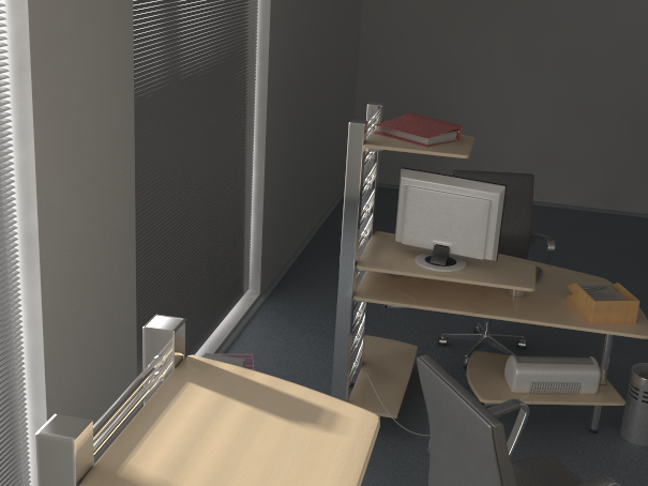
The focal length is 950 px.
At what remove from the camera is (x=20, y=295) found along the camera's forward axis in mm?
3322

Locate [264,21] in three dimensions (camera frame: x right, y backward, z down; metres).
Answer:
(-0.35, -5.68, -1.32)

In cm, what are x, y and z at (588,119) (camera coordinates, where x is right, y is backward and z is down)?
(239, -846, -112)

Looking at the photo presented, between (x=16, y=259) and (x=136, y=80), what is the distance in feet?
3.63

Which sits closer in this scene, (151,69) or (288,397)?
(288,397)

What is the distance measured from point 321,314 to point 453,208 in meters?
1.89

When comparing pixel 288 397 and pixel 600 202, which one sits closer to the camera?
pixel 288 397

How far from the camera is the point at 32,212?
10.5ft

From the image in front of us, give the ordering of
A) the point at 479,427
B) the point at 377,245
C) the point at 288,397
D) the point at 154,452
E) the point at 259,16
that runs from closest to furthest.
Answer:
the point at 154,452 < the point at 288,397 < the point at 479,427 < the point at 377,245 < the point at 259,16

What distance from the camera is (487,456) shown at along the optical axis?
2.89 m

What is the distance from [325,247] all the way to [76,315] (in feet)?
12.6

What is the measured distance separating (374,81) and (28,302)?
5.91 m

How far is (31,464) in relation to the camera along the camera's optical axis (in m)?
3.54

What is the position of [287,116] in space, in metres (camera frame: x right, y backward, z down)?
(-0.24, -6.38, -0.85)

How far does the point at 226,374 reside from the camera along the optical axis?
2.09 metres

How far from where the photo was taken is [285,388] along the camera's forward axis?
6.72 ft

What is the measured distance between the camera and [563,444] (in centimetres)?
472

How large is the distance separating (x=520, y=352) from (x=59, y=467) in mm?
4380

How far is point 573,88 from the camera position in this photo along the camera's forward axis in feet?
27.6

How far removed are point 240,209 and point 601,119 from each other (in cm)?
409

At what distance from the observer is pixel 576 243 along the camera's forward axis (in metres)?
7.77

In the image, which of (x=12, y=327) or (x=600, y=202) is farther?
(x=600, y=202)

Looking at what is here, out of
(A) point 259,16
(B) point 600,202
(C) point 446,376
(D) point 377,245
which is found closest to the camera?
(C) point 446,376
